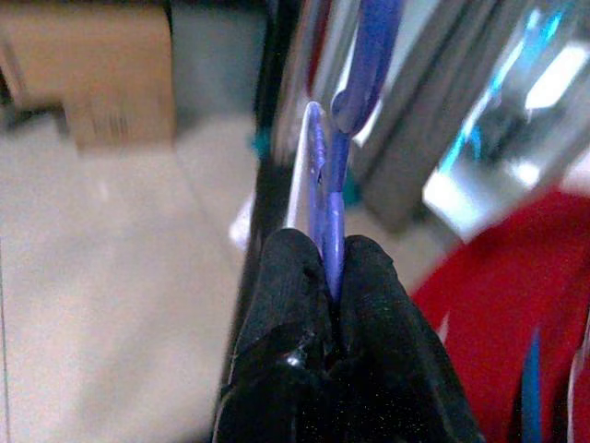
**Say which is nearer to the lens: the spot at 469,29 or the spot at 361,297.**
That's the spot at 361,297.

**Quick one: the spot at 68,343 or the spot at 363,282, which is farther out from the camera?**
The spot at 68,343, I'd say.

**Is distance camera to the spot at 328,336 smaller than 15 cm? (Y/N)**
Y

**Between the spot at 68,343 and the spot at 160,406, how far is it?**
About 26.5 cm apart.

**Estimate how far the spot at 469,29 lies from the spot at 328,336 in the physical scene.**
~101.1 cm

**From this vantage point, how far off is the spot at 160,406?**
That's 80.9 cm.

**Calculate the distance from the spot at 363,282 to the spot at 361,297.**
roughly 0.3 cm

